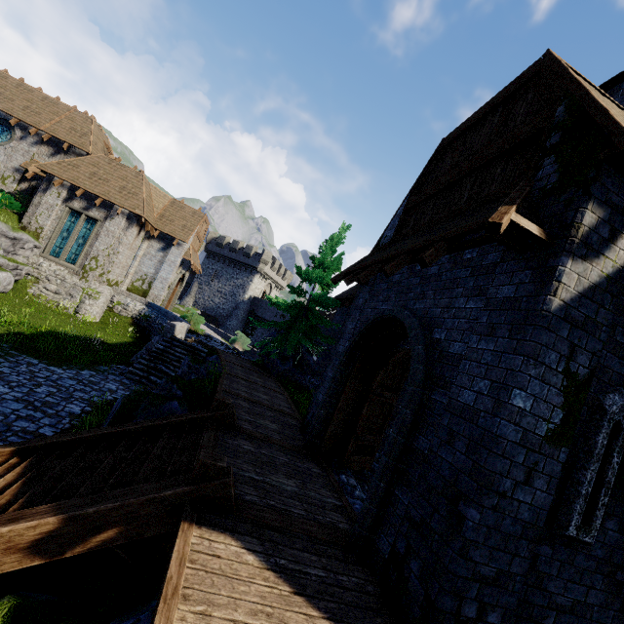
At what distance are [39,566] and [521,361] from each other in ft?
21.5

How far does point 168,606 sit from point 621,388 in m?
5.58

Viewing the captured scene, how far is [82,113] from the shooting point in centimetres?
2486

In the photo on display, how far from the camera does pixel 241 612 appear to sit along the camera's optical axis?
291cm

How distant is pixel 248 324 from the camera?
46.8 metres

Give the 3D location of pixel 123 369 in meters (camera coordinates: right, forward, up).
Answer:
(-8.75, 14.47, -2.65)

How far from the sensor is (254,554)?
12.1 ft

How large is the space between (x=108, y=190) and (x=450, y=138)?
73.1ft

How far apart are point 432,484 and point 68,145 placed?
31.2 metres

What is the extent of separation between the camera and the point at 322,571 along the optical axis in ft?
12.7

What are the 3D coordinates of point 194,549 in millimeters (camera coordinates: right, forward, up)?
(-1281, 3402, -2589)

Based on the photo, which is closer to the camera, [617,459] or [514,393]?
[514,393]

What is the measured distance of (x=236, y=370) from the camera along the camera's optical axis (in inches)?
557

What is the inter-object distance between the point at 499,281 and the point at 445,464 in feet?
8.36

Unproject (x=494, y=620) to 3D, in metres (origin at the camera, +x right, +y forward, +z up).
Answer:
(1.96, 3.35, -3.31)

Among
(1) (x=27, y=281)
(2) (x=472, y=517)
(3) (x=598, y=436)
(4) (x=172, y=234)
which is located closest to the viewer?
(2) (x=472, y=517)

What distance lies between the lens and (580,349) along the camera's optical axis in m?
3.60

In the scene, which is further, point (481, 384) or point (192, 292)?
point (192, 292)

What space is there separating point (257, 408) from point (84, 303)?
57.6 feet

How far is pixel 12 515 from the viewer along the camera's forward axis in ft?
12.7

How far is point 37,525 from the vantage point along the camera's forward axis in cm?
371

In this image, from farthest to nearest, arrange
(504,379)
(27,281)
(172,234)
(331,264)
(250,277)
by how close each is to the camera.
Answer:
(250,277), (172,234), (27,281), (331,264), (504,379)

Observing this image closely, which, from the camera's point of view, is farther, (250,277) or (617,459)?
(250,277)
